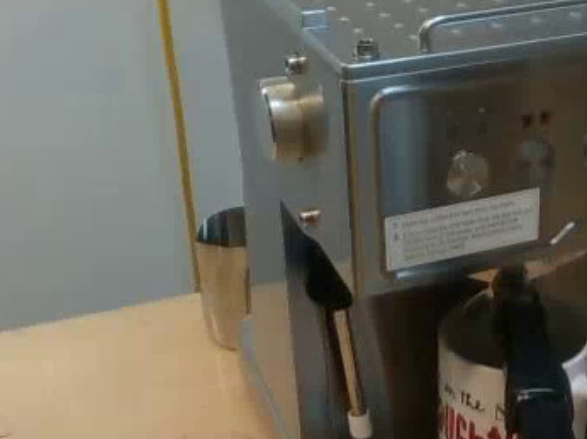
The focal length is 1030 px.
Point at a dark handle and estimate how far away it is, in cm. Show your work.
Pixel: (538, 409)
Opposite edges: (506, 395), (569, 384)
Size in pixels = √((569 − 506)² + (395 − 384)²) = 64 px
Actual size ≈ 2.6 cm
Depth = focal length × actual size / size in pixels = 1030 × 2.6 / 64 = 41.8 cm
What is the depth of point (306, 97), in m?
0.431
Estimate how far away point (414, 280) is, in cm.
42.7
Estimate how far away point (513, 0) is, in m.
0.447
